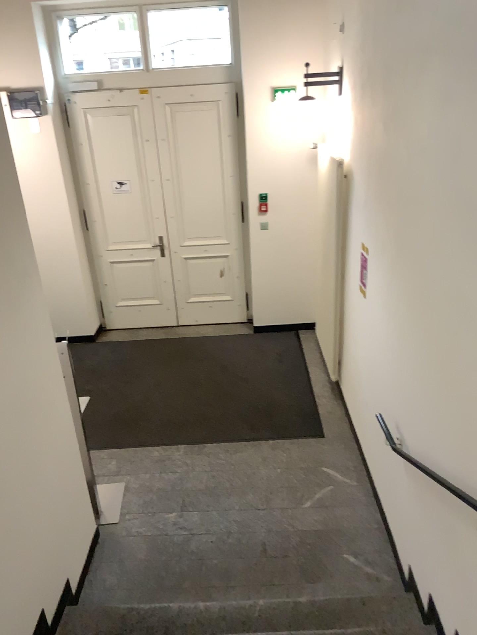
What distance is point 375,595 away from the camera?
288cm

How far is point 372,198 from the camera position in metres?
3.23

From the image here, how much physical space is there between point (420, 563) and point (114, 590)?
5.63 feet

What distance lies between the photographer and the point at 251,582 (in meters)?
3.08

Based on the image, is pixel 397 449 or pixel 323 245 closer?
pixel 397 449

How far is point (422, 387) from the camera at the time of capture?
2.49m

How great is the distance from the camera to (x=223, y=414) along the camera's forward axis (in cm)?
466

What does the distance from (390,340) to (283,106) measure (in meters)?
2.35

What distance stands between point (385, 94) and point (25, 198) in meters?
2.97

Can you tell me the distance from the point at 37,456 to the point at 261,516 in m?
1.64

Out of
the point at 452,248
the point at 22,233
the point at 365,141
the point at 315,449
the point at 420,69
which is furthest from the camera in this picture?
the point at 315,449

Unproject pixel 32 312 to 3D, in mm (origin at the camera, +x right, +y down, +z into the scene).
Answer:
(-1028, 10, 2650)

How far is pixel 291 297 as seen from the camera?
4.99 meters

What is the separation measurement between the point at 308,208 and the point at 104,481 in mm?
2747

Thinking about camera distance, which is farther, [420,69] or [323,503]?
[323,503]

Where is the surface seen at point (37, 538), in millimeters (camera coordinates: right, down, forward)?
(-997, 1136, 2635)

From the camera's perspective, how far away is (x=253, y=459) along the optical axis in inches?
163

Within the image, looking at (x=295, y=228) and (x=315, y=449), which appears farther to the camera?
(x=295, y=228)

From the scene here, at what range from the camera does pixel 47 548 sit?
276cm

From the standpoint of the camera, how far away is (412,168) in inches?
97.1

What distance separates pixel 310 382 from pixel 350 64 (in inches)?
107

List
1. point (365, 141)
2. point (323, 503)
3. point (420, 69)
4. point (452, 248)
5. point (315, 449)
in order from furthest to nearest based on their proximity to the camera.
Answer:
1. point (315, 449)
2. point (323, 503)
3. point (365, 141)
4. point (420, 69)
5. point (452, 248)

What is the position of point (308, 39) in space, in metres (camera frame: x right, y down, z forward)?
(0.56, -2.16, 4.22)
